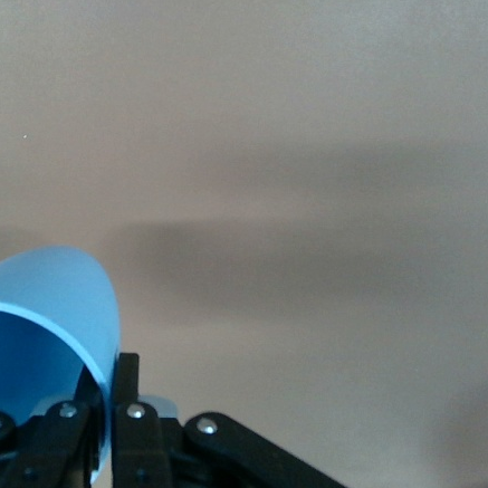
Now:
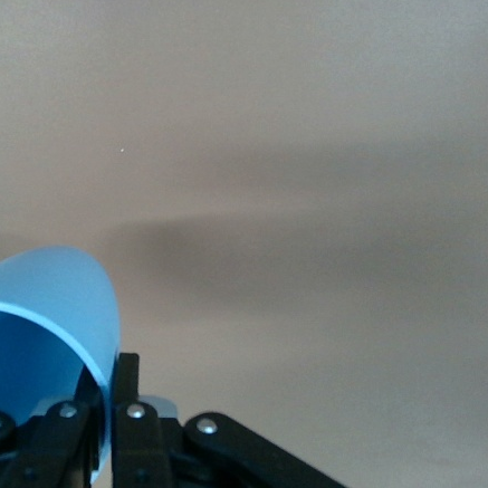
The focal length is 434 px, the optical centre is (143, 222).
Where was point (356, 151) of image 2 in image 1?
[266, 149]
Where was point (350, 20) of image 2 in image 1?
[259, 12]
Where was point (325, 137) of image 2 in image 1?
[234, 134]
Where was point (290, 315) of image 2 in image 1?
[200, 315]
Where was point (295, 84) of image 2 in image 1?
[202, 76]
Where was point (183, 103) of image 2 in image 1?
[86, 90]
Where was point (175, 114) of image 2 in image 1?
[78, 102]
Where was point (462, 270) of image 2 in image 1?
[375, 278]
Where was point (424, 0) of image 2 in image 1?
out of view
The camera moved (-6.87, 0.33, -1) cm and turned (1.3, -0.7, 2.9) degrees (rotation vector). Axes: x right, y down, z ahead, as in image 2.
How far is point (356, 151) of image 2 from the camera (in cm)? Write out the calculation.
Match in image 1: (266, 149)
Lens distortion: small
Corrected for the turn = (266, 149) rotated by (-1.3, 0.7, -2.9) degrees = (268, 153)
Parallax in x = 268 - 356 = -88 px
Pixels from centre = 268 - 143 = 125 px
Depth = (focal length * move right - pixels from centre * move ahead) / parallax = (434 * (-6.87) - 125 * (-1)) / (-88) = (-2981.58 - (-125)) / (-88) = -2856.58 / (-88) = 32.5 cm
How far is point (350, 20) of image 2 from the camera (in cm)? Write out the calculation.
Match in image 1: (259, 12)
Lens distortion: small
Corrected for the turn = (259, 12) rotated by (-1.3, 0.7, -2.9) degrees = (253, 18)
Parallax in x = 253 - 350 = -97 px
Pixels from centre = 253 - 143 = 110 px
Depth = (focal length * move right - pixels from centre * move ahead) / parallax = (434 * (-6.87) - 110 * (-1)) / (-97) = (-2981.58 - (-110)) / (-97) = -2871.58 / (-97) = 29.6 cm
